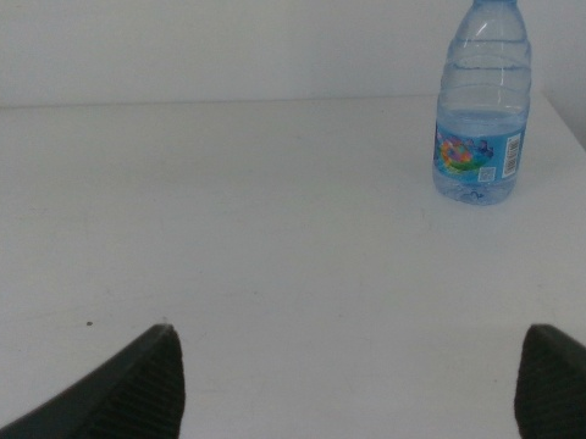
Is the distance from the camera to the spot at pixel (x=546, y=276) greater than the distance to the spot at pixel (x=217, y=221)?
Answer:
no
distance from camera to the spot at pixel (x=437, y=261), in millimeters? Roughly is fine. Reply in plain English.
Answer:
Estimated at 381 mm.
The spot at pixel (x=9, y=237) farther than the spot at pixel (x=20, y=304) by, in millimeters? Roughly is fine. Reply in plain English.
Answer:
It's 62 mm deeper.
At what distance from the camera does the spot at pixel (x=109, y=117) appear, in millimeters? Roughly is fine. Reply in plain English.
Answer:
602 mm or so.
